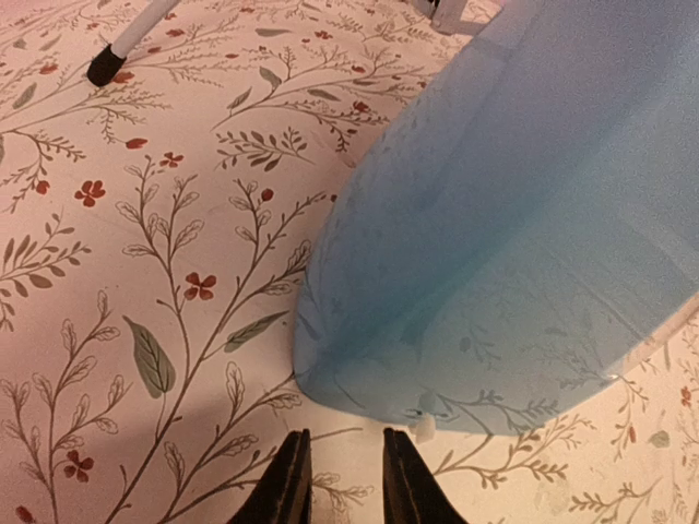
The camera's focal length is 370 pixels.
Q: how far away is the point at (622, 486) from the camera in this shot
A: 13.6 cm
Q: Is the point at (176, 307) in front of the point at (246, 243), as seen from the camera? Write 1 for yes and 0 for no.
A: 1
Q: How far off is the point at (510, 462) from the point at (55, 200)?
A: 24.6 cm
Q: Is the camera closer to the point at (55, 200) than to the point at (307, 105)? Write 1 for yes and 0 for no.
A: 1
